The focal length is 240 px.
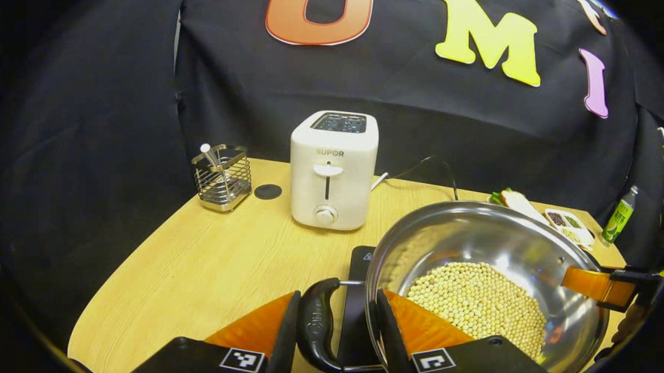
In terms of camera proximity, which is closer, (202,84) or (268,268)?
(268,268)

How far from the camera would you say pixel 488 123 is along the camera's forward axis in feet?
1.843

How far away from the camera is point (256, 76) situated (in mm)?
572

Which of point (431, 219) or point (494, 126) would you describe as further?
point (494, 126)

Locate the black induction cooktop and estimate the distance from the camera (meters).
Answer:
[356, 330], 0.177 meters

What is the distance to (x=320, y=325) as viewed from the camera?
0.114 metres

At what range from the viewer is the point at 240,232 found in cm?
33.7

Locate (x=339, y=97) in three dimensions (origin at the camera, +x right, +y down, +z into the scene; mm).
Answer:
(17, -269, 590)

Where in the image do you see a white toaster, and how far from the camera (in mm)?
(332, 169), 300 mm

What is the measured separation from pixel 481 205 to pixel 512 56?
0.648 m

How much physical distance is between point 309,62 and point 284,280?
577 mm

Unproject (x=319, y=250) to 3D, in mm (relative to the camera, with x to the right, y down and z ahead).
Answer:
(-18, 102, 324)

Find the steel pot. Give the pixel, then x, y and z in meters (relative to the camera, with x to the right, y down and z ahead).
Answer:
(503, 243), at (0.204, 0.076, 0.222)

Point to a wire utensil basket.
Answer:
(221, 177)

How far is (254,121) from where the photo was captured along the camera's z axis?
63.9 cm

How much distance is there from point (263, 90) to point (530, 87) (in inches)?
32.14

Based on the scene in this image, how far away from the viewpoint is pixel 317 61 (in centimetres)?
54.5

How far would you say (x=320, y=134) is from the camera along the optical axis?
305 millimetres

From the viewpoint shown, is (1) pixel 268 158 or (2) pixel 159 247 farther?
(1) pixel 268 158

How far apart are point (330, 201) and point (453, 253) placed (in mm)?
181

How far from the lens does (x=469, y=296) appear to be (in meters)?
0.195
